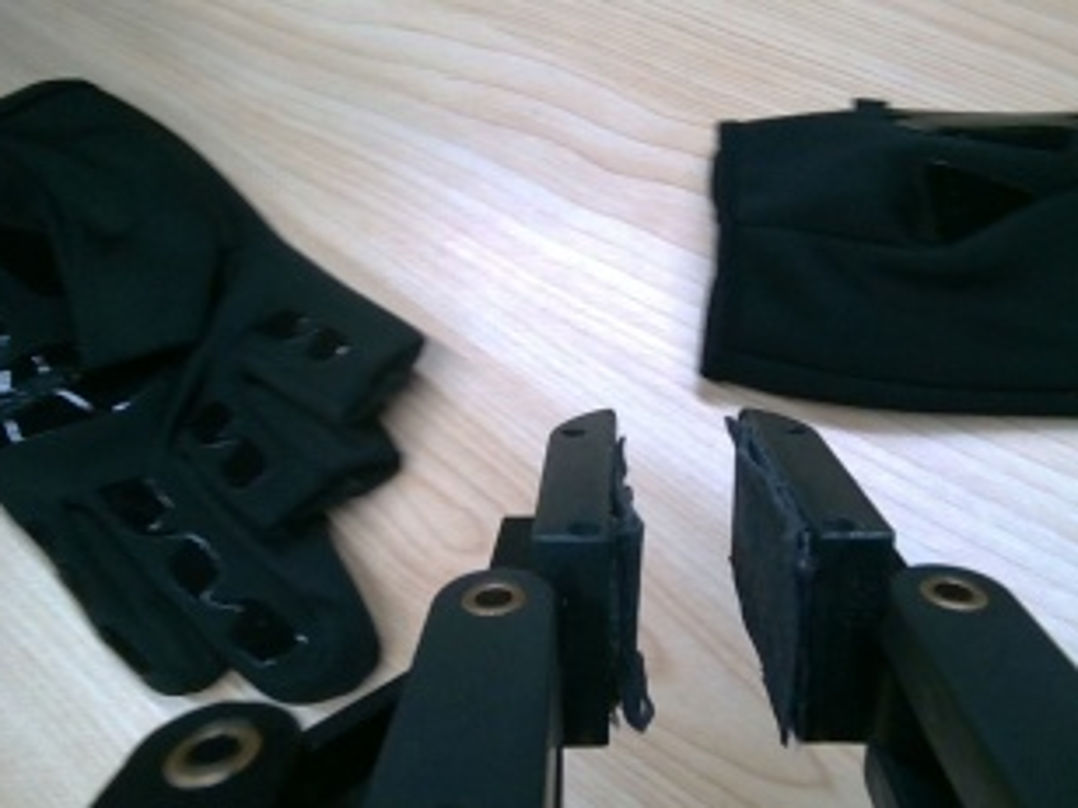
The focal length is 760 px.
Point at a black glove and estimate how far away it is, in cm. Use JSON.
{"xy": [162, 376], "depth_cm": 19.3}
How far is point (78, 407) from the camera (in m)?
0.189
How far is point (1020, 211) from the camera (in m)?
0.187
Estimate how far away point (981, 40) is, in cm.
24.1
